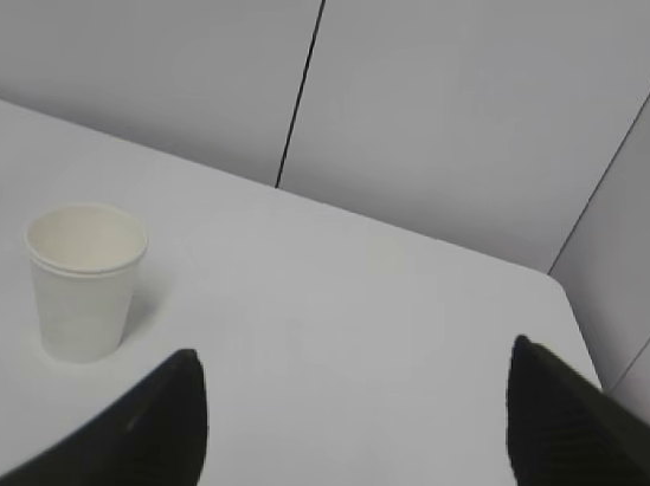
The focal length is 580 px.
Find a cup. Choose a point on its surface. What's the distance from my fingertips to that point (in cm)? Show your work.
Where the fingertips would meet: at (358, 383), depth ~ 12.1 cm
Cup: at (85, 247), depth ~ 40.6 cm
Forward = object depth - fingertip depth = 40.6 - 12.1 = 28.5 cm
Right of the fingertips ~ -19.2 cm
Down from the fingertips ~ -3.5 cm
Straight-line distance = sqrt(forward**2 + right**2 + down**2) = sqrt(28.5**2 + (-19.2)**2 + (-3.5)**2) = 34.5 cm
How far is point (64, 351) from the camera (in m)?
0.394
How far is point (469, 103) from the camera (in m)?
0.681
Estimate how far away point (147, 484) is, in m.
0.089
